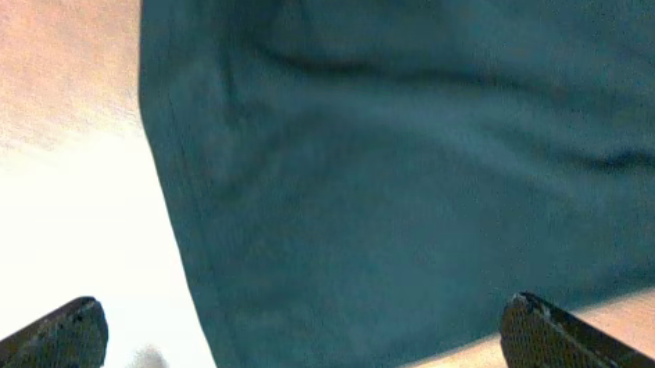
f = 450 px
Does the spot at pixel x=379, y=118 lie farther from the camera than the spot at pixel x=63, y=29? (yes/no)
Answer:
Yes
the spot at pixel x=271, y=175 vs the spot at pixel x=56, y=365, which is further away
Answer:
The spot at pixel x=271, y=175
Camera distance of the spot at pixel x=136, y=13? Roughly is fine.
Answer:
27 centimeters
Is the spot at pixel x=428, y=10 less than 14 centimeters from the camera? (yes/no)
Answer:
No
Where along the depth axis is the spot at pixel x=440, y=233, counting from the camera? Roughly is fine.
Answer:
34 centimeters
